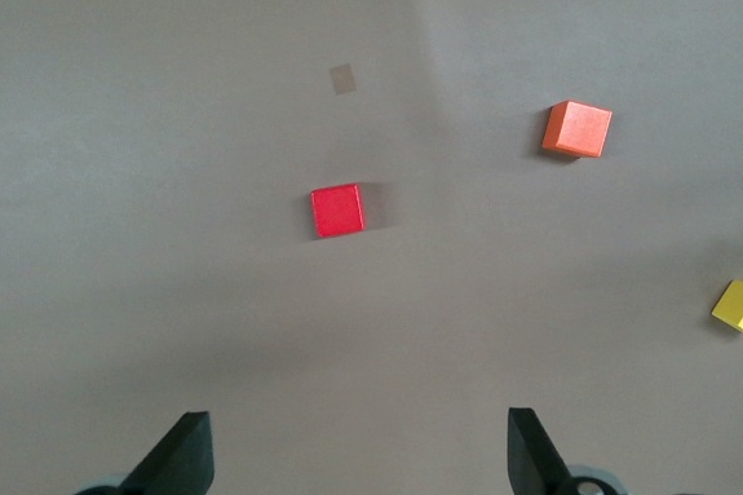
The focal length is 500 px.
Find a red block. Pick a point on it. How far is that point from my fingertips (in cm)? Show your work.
Where the fingertips would meet: at (362, 419), depth ≈ 16.4 cm
Red block: at (336, 204), depth ≈ 51.8 cm
Ahead = object depth - fingertip depth = 51.8 - 16.4 = 35.4 cm
Right of the fingertips ≈ -4.9 cm
Down from the fingertips ≈ -8.9 cm
Total distance = √(ahead² + right² + down²) = √(35.4² + (-4.9)² + (-8.9)²) = 36.8 cm
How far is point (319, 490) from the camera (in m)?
0.608
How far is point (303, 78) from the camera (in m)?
0.543
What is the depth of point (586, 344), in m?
0.595
